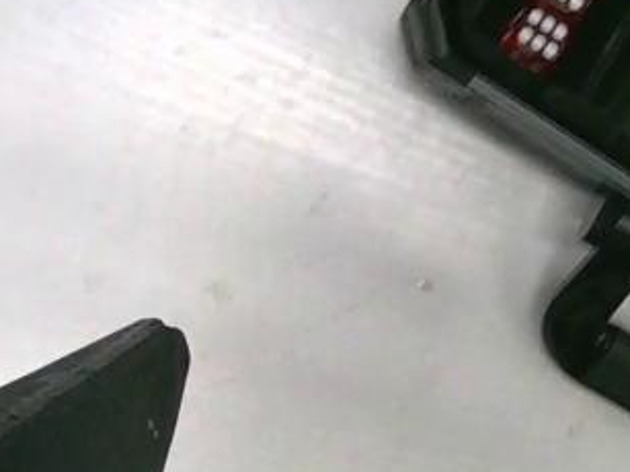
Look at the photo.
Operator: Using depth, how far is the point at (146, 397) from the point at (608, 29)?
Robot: 0.206 m
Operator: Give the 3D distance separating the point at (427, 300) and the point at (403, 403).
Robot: 0.038 m
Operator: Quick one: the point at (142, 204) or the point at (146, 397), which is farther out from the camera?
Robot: the point at (142, 204)
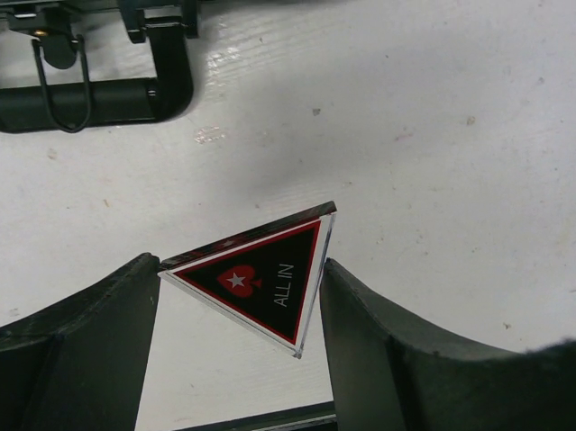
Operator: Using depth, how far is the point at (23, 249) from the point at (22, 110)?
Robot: 0.102 m
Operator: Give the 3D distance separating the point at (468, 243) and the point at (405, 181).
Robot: 0.065 m
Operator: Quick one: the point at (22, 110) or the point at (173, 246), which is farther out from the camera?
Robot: the point at (173, 246)
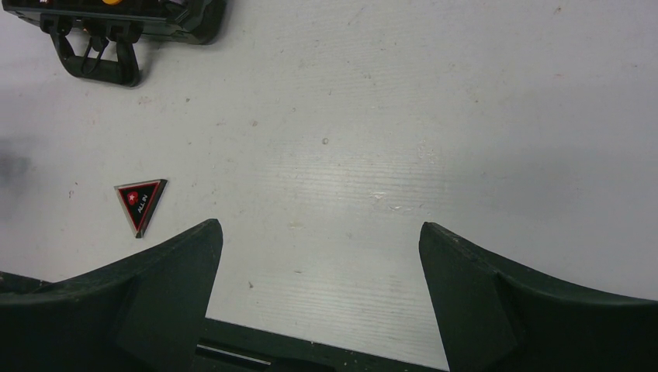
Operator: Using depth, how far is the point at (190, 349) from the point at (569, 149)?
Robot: 0.270 m
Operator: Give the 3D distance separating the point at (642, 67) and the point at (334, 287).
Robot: 0.279 m
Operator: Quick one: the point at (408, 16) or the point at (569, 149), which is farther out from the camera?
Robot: the point at (408, 16)
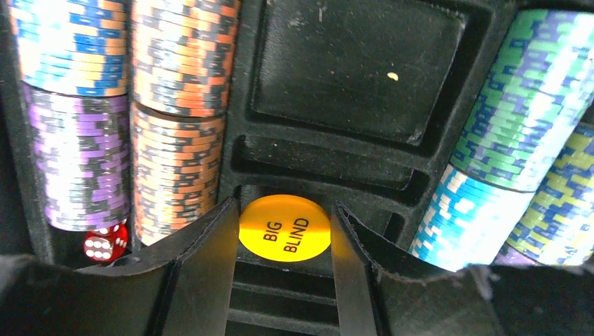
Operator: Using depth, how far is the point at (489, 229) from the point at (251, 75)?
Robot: 0.130 m
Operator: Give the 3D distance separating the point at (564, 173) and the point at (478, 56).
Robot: 0.068 m
